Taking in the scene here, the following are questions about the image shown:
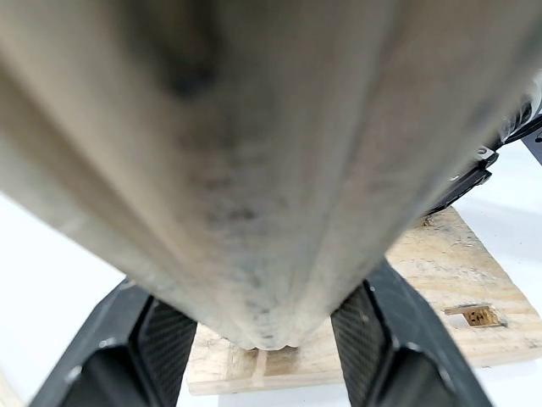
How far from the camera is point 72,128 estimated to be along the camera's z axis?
3.2 centimetres

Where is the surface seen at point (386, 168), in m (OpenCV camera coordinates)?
(0.016, -0.007, 0.037)

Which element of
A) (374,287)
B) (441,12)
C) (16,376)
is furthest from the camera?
(16,376)

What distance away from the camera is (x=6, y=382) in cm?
13.1

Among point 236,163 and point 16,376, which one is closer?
point 236,163

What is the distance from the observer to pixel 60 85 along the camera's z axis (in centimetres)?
2.9

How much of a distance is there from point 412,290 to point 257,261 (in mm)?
40

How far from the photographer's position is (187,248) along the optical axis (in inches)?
1.85

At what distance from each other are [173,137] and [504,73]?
41 millimetres

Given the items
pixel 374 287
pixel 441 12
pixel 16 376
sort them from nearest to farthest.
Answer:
pixel 441 12, pixel 374 287, pixel 16 376

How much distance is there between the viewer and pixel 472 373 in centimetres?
4.9

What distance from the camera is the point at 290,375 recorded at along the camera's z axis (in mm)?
116

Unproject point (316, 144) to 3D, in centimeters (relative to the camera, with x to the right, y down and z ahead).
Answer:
(0.6, -1.0, 3.3)

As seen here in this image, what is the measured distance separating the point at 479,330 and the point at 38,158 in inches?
8.36

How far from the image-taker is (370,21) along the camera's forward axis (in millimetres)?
26

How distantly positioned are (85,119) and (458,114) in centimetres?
4.6

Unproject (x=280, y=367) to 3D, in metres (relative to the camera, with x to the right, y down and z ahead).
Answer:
(0.004, 0.068, 0.116)

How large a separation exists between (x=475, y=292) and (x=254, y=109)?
0.210 metres

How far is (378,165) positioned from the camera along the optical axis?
0.036 m

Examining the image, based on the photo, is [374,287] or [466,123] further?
[374,287]

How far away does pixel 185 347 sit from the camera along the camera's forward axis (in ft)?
0.244

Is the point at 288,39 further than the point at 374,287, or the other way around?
the point at 374,287
